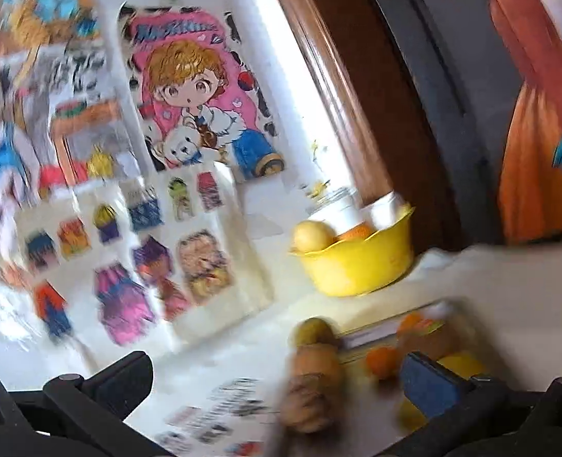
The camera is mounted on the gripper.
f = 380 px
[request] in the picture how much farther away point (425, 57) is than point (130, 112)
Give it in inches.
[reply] 8.5 inches.
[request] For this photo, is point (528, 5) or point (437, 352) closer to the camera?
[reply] Point (437, 352).
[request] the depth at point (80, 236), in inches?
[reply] 18.8 inches.
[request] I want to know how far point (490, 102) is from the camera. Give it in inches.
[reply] 29.3 inches.
